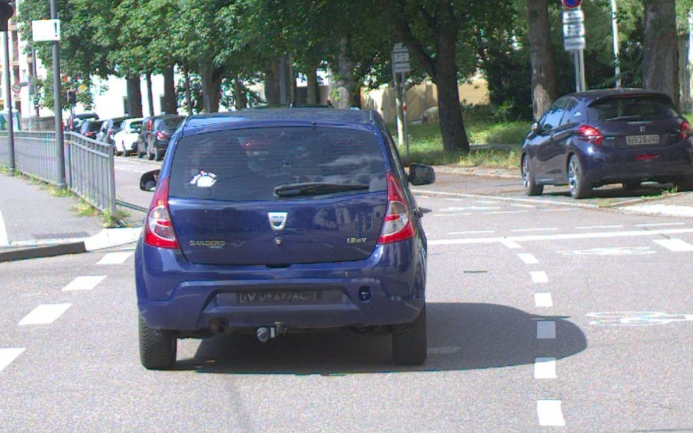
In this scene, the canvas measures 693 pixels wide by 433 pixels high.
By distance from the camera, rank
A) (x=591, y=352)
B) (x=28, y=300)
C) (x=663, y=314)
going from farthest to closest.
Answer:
1. (x=28, y=300)
2. (x=663, y=314)
3. (x=591, y=352)

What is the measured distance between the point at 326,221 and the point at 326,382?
0.90 meters

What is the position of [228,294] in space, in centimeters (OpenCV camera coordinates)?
(-66, 43, 1350)

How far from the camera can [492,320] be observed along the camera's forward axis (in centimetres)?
1664

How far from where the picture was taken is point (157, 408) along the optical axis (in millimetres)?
12612

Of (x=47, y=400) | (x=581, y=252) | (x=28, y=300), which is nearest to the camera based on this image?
(x=47, y=400)

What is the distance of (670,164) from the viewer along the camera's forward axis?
32.2m

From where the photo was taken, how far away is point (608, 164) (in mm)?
32151

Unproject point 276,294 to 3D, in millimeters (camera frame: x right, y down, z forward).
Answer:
(-394, 432, 13532)

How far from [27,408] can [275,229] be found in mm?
1851

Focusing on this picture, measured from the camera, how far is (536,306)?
17.6m

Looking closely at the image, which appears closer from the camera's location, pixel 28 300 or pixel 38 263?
pixel 28 300

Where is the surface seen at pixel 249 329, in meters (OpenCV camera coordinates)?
(-0.55, 0.63, 13.63)

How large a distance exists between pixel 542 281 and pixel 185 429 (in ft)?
27.1

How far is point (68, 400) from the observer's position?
42.2 ft

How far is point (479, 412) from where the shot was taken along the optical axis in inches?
484

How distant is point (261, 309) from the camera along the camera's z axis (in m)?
13.6

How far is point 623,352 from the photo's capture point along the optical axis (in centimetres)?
1481

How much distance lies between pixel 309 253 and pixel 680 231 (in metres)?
11.7

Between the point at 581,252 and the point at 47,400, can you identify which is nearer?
the point at 47,400

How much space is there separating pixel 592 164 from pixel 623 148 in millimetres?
760

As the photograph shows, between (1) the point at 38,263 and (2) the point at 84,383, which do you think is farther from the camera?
(1) the point at 38,263

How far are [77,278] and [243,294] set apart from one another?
7959 mm
